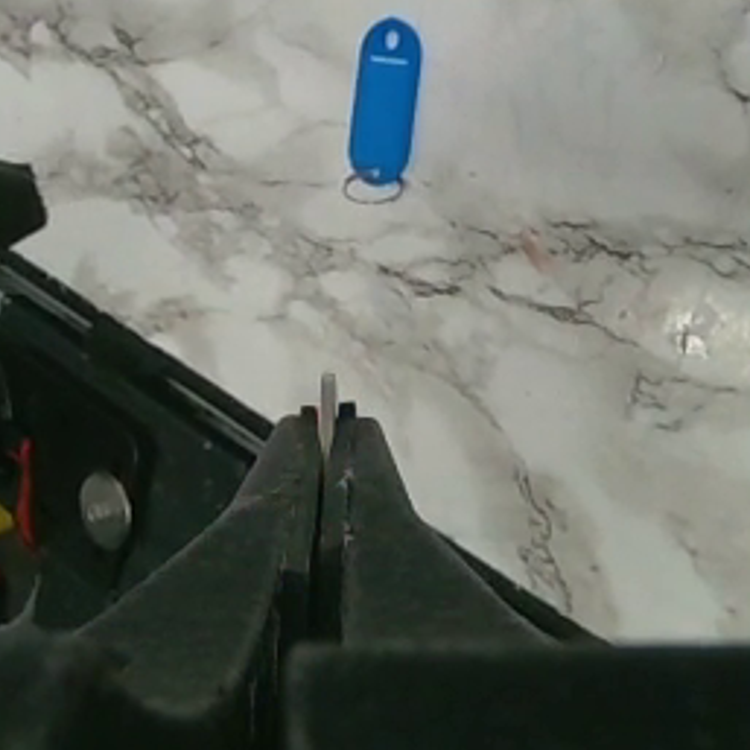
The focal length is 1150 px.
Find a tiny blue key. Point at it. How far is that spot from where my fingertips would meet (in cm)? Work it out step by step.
Where the fingertips would meet: pixel (334, 447), depth ≈ 14.9 cm
Tiny blue key: pixel (389, 53), depth ≈ 34.1 cm
Ahead = object depth - fingertip depth = 34.1 - 14.9 = 19.2 cm
Right of the fingertips ≈ 0.8 cm
Down from the fingertips ≈ -9.1 cm
Total distance = sqrt(ahead^2 + right^2 + down^2) = sqrt(19.2^2 + 0.8^2 + (-9.1)^2) = 21.3 cm
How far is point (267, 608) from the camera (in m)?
0.087
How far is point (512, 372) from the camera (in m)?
0.323
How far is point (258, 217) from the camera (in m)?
0.383
